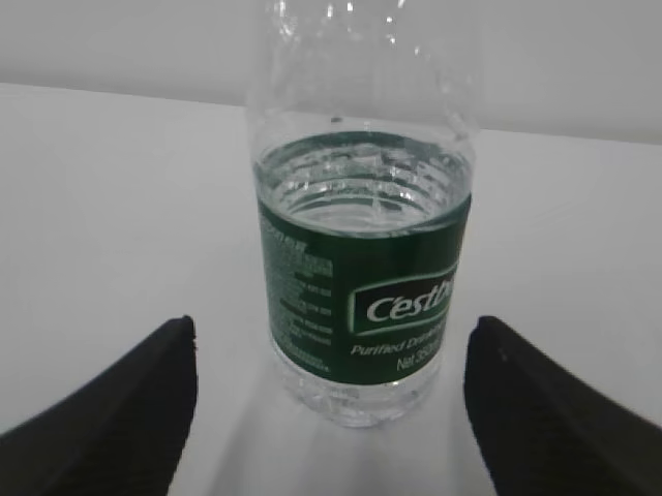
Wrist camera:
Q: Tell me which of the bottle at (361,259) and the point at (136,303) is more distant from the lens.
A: The point at (136,303), it's more distant.
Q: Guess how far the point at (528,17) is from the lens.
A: Looks like 33.2 cm.
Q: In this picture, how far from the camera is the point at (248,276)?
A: 23.3 cm or so.
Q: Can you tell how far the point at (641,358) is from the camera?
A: 19.2 cm or so.
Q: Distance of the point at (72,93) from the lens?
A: Close to 42.1 cm.
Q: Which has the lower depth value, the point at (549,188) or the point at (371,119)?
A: The point at (549,188) is nearer the lens.
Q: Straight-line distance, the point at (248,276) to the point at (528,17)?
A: About 25.0 cm apart.
